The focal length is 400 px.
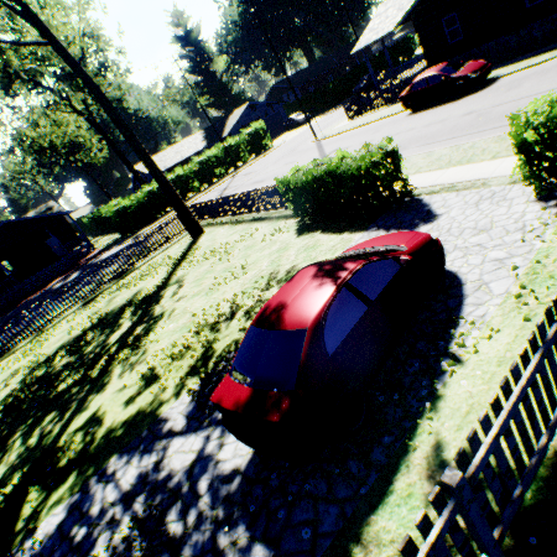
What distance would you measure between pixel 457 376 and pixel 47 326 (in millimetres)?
22090

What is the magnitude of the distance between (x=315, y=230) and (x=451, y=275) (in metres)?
6.60

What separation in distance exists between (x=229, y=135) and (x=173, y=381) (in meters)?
50.0

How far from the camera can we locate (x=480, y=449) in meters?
3.12

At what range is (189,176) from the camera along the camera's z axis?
4170 cm

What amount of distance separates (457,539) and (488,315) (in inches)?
144

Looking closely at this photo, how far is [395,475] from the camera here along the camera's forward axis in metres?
4.56

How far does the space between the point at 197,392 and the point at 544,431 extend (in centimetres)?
627

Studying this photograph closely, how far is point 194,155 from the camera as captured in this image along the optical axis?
2241 inches

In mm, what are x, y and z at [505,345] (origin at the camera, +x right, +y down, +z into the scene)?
(3121, 916, 5214)

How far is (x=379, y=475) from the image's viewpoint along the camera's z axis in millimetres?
4665

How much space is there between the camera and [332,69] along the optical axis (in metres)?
68.2

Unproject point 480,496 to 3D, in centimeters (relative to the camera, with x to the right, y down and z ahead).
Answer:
(167, 179, 318)

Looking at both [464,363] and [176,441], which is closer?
[464,363]

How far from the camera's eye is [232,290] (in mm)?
12476

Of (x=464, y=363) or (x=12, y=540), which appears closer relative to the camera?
(x=464, y=363)

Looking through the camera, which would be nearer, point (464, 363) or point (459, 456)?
point (459, 456)

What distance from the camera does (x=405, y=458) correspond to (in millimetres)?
4664

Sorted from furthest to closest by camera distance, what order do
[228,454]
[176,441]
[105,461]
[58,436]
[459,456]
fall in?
[58,436] > [105,461] > [176,441] > [228,454] > [459,456]

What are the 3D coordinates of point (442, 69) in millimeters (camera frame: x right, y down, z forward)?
(8726, -11076, 20015)

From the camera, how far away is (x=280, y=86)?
6666cm

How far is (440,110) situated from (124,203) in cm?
2982

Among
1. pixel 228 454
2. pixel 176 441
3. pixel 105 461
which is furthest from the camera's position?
pixel 105 461
